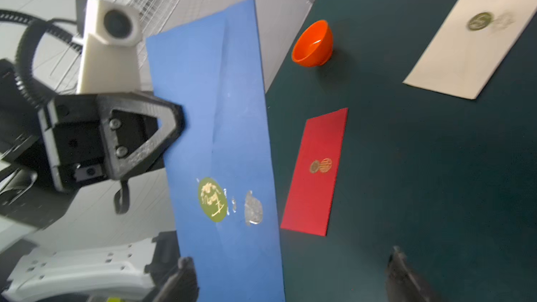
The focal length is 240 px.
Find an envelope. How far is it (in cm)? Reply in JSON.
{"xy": [220, 147], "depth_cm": 16.3}
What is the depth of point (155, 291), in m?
0.080
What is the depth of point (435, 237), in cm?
26.4
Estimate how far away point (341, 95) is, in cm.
48.4
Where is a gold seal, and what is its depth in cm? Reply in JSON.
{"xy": [213, 200], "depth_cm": 17.4}
